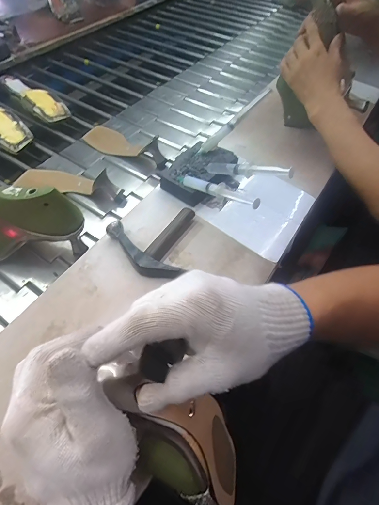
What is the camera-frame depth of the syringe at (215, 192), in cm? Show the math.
Edges: (179, 178), (260, 204)
Real span across the view ≈ 12.8 cm
Span in pixels = √((260 - 179)² + (204 - 178)²) = 85 px
Focal length ≈ 290 px
Depth = focal length · real span / span in pixels = 290 · 12.8 / 85 = 43.7 cm
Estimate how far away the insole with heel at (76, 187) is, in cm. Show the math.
Edges: (13, 181), (126, 203)
Real span across the view ≈ 23.2 cm
Span in pixels = √((126 - 13)² + (203 - 181)²) = 115 px
Depth = focal length · real span / span in pixels = 290 · 23.2 / 115 = 58.5 cm
